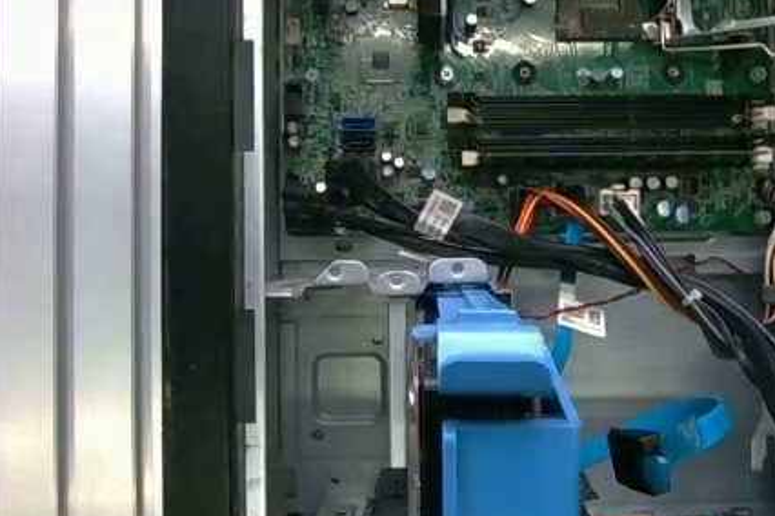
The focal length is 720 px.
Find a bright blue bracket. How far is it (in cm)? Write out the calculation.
Position in the image: (512, 496)
Endpoints: (442, 451), (579, 434)
Size in the image = sqrt((579 - 442)^2 + (451 - 434)^2) = 138 px
Real size: about 2.1 cm
Distance from the camera = focal length * real size / size in the image = 720 * 2.1 / 138 = 11.0 cm
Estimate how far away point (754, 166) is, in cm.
35.9
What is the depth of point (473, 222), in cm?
28.7
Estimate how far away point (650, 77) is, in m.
0.360
